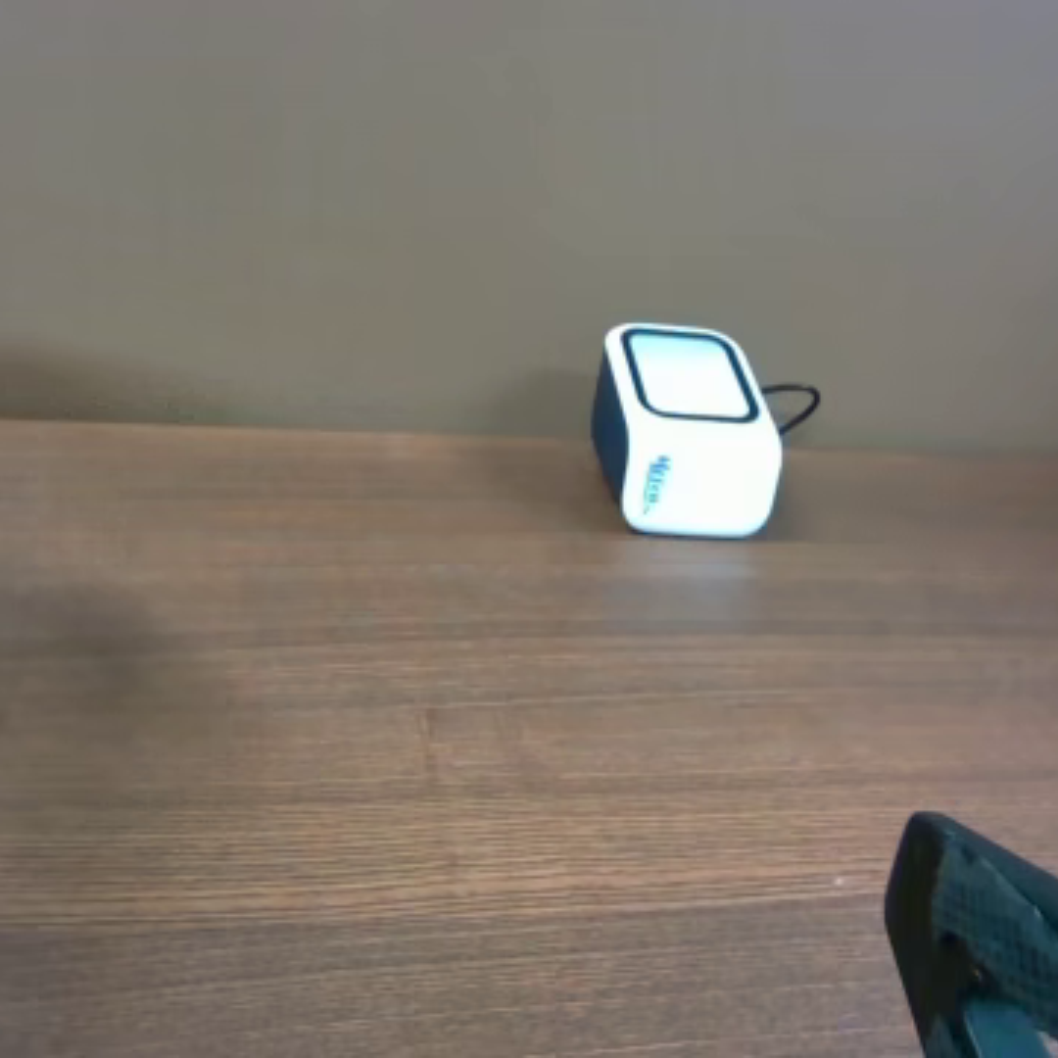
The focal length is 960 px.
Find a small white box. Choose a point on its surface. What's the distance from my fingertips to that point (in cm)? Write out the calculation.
Where the fingertips would meet: at (405, 868), depth ≈ 9.5 cm
Small white box: at (686, 439), depth ≈ 52.1 cm
Forward = object depth − fingertip depth = 52.1 − 9.5 = 42.6 cm
Right of the fingertips ≈ 14.9 cm
Down from the fingertips ≈ -8.4 cm
Straight-line distance = √(forward² + right² + down²) = √(42.6² + 14.9² + (-8.4)²) = 45.9 cm
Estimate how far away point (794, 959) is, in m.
0.30
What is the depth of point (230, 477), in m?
0.56
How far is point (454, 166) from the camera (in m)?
0.57
